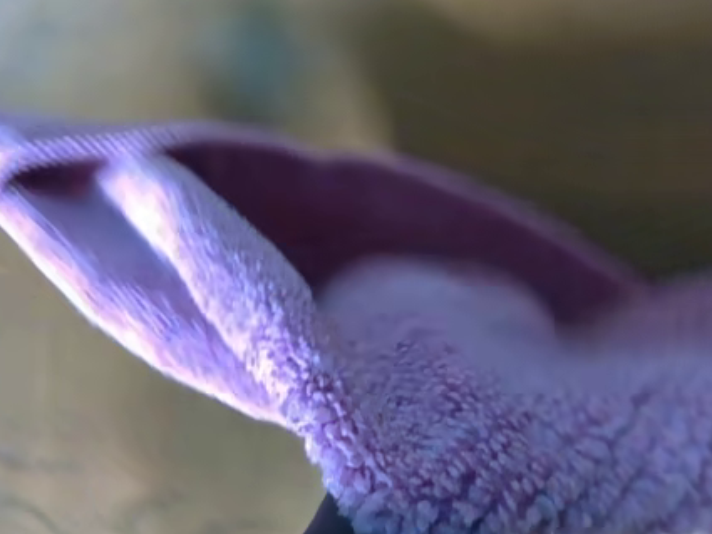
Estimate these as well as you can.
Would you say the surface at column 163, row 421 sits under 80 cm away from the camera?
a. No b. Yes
b
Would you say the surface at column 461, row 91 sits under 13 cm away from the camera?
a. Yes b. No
b
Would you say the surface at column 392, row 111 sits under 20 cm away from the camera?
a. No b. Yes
a
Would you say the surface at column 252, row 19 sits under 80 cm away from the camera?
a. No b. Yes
b
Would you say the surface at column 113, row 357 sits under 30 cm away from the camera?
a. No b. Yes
a
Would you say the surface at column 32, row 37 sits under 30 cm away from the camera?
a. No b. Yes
a
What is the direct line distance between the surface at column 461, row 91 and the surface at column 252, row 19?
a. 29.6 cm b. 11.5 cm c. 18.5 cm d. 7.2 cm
c
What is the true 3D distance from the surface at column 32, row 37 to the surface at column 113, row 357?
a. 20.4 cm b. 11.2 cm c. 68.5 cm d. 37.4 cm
d
